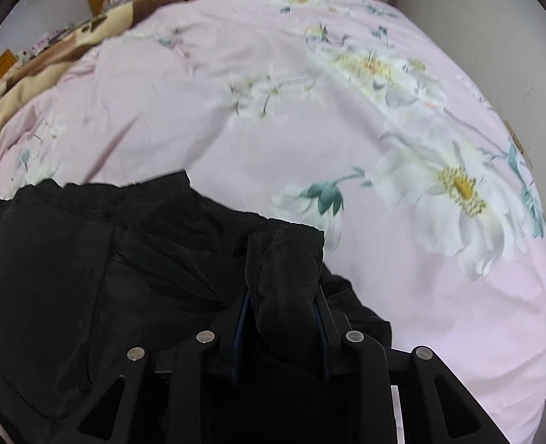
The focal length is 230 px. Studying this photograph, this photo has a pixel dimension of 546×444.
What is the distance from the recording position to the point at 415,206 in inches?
6.55

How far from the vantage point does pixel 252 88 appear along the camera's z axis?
247mm

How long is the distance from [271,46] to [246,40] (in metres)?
0.051

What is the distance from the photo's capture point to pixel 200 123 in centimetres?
22.5

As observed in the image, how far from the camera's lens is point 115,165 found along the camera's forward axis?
0.223 metres

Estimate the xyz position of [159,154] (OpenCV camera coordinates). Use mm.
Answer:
(-119, -73, 218)

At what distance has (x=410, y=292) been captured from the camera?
0.148 metres

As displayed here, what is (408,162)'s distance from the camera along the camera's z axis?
0.177 metres

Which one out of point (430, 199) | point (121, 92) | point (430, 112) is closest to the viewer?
point (430, 199)

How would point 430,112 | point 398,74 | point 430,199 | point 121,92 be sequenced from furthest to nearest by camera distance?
1. point 121,92
2. point 398,74
3. point 430,112
4. point 430,199

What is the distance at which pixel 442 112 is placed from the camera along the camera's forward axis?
193 millimetres

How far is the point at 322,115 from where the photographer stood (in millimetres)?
220

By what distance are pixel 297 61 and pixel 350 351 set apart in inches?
12.63

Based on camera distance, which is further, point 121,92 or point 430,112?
point 121,92

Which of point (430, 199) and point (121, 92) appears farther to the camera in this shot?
point (121, 92)

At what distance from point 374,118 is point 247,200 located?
14.9 centimetres

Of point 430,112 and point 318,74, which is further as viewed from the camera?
point 318,74

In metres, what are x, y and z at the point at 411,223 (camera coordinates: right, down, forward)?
(0.111, 0.000, 0.165)

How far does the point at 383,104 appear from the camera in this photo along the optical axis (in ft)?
0.683

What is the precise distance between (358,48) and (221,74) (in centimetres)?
21.2

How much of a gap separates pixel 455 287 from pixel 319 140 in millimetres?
177

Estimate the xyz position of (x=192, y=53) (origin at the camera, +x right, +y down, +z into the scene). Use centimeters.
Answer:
(-13.4, -28.1, 29.5)

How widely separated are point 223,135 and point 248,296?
0.585 ft
